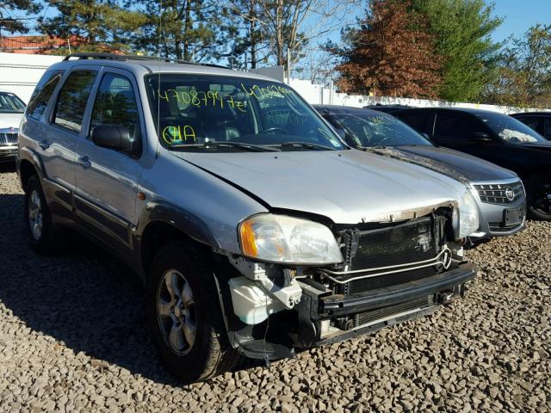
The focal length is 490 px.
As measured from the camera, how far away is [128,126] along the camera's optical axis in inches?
139

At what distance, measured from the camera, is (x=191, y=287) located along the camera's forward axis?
8.95 ft

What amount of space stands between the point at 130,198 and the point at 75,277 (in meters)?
1.74

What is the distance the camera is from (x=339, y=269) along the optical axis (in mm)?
2645

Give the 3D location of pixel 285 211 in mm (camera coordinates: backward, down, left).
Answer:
(-2557, 25, -51)

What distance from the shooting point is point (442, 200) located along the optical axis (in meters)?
3.05

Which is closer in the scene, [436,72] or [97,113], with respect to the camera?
[97,113]

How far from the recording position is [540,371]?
10.8 feet

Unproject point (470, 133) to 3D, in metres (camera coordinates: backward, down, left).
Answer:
(-8.01, -1.18, -3.16)

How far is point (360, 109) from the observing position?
25.3 feet

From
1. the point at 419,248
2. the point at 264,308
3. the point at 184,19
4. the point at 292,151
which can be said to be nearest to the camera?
the point at 264,308

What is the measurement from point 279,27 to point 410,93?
32.3ft

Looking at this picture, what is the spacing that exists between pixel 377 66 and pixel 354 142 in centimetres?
2347

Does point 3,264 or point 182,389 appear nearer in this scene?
point 182,389

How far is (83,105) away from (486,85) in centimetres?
4249

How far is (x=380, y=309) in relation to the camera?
2.79 metres

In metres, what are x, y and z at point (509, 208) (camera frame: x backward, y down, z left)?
(-5.77, 0.03, -2.73)

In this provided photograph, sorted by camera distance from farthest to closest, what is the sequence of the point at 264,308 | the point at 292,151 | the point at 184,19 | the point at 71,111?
the point at 184,19 > the point at 71,111 > the point at 292,151 > the point at 264,308

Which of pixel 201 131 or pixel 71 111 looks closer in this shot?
pixel 201 131

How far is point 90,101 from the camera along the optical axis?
410cm

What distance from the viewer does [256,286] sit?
2.51m

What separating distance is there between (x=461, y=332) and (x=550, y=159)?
4787 millimetres

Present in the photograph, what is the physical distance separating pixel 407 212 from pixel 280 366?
4.30ft
